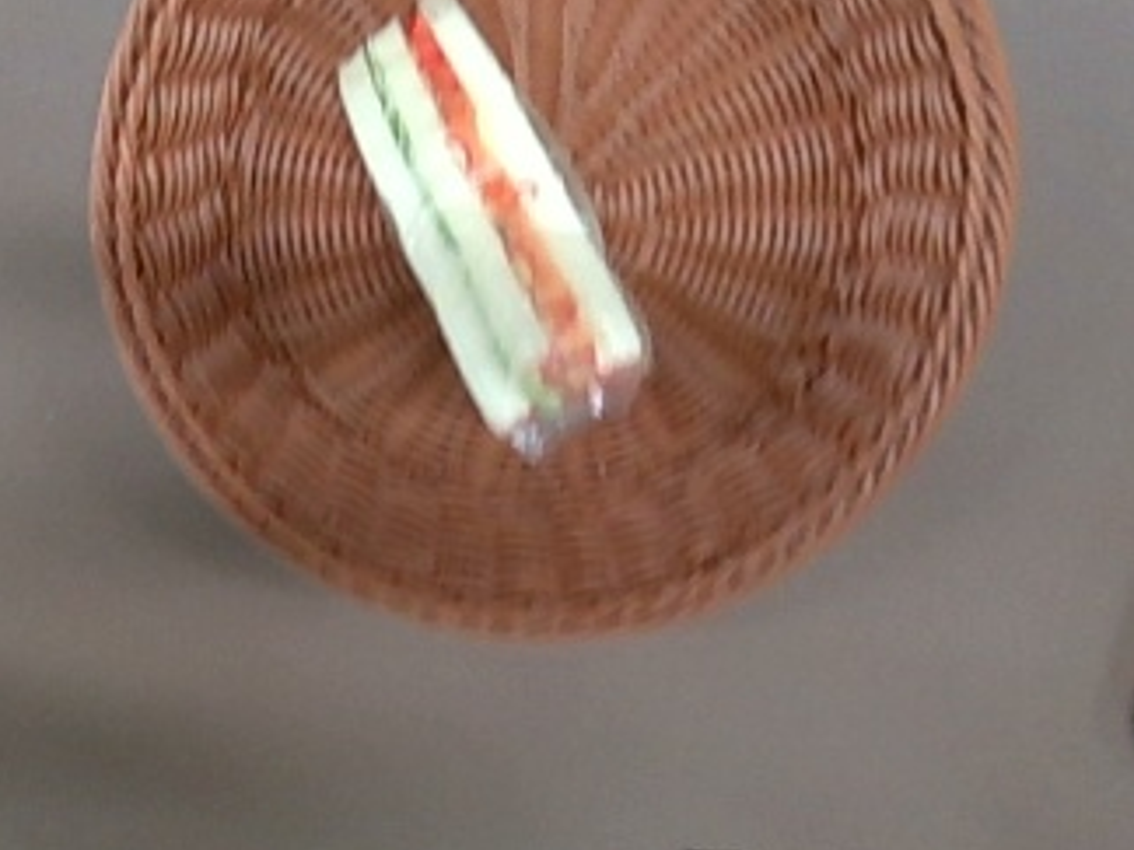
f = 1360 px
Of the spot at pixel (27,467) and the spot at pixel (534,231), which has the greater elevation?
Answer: It's the spot at pixel (534,231).
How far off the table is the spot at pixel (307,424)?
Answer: Its height is 0.7 inches.
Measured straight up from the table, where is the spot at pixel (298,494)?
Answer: It's 1.5 inches up.
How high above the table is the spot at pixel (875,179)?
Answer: It's 0.8 inches up.
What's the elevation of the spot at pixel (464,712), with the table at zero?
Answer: It's 0.0 inches up.
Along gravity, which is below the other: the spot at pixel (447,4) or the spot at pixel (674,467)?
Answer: It's the spot at pixel (674,467).
